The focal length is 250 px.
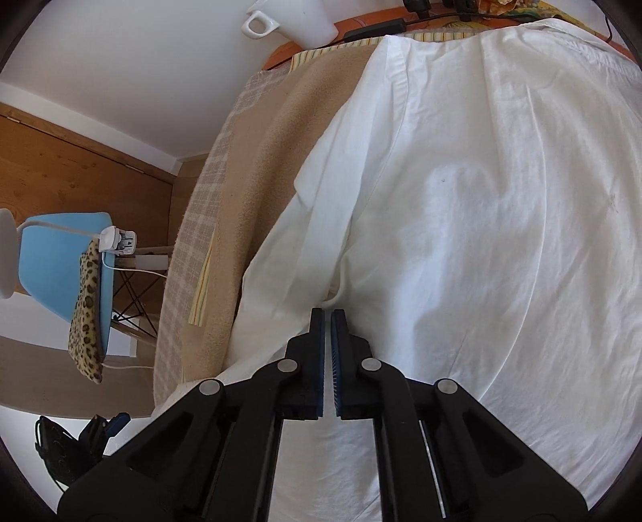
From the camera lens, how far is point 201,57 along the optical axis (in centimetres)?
35.0

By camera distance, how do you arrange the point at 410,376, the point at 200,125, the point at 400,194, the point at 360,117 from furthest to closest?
the point at 200,125
the point at 360,117
the point at 400,194
the point at 410,376

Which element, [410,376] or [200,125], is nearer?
[410,376]

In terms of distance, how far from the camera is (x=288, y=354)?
0.092 meters

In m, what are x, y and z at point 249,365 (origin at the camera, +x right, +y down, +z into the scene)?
(-0.045, 0.069, 0.136)

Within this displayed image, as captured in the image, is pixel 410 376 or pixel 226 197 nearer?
pixel 410 376

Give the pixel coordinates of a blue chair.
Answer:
[60, 261]

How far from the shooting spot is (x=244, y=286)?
0.144 m

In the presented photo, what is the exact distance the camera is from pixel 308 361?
0.087 metres

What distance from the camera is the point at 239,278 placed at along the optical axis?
0.155 metres

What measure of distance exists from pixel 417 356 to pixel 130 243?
56.1 centimetres

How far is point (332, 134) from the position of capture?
0.471 ft

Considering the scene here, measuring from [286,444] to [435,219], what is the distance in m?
0.156

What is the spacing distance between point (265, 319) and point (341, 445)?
81mm

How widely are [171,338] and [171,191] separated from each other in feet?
4.383

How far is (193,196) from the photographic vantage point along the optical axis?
0.291m

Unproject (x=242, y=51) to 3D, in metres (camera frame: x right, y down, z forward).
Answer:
(-0.149, -0.377, 0.329)

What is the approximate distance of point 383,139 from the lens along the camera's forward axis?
0.134 metres

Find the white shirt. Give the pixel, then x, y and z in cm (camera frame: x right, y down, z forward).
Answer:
(482,221), at (7.1, -1.4, 9.3)
